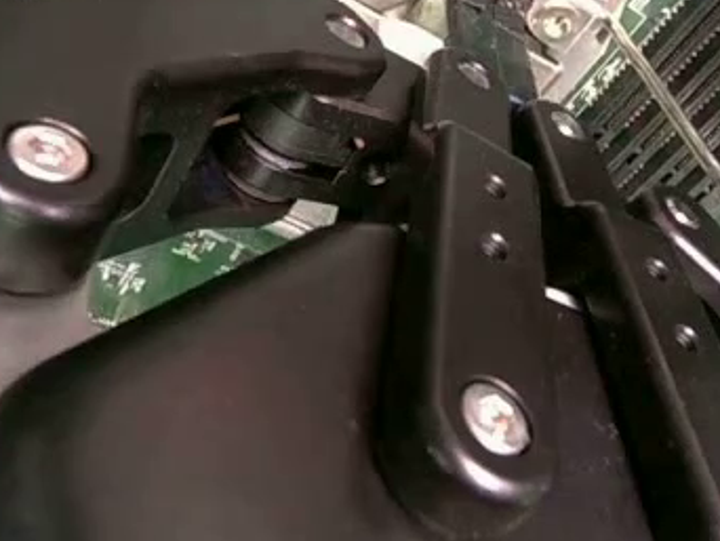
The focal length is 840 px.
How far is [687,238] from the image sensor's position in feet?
0.387

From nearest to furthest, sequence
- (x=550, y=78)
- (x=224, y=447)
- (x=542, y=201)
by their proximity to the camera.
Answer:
(x=224, y=447)
(x=542, y=201)
(x=550, y=78)

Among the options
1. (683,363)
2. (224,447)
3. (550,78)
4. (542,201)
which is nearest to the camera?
(224,447)

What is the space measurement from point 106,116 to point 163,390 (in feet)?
0.095

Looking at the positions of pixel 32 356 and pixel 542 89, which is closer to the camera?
pixel 32 356

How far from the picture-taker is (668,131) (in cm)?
16.9

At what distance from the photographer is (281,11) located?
0.111 m

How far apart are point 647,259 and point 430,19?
68 millimetres

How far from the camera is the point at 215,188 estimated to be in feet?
0.374

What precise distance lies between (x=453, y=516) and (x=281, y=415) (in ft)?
0.051

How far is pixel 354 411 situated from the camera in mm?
73

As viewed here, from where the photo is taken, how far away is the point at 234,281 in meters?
0.078

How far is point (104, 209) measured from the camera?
7.3 centimetres

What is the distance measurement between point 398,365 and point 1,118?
1.60 inches

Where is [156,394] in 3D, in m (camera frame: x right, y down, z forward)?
(-0.015, 0.009, 0.065)

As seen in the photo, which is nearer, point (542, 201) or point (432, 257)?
point (432, 257)

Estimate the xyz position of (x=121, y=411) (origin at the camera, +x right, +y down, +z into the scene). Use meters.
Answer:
(-0.017, 0.010, 0.062)

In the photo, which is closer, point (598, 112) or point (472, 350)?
point (472, 350)

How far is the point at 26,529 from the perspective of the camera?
0.181 feet

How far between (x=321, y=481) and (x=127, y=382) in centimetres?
1.6

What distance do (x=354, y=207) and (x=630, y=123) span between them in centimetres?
8.0

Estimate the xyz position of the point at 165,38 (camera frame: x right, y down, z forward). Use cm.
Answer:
(-2.2, -2.6, 9.3)

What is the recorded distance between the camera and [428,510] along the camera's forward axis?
0.066 metres
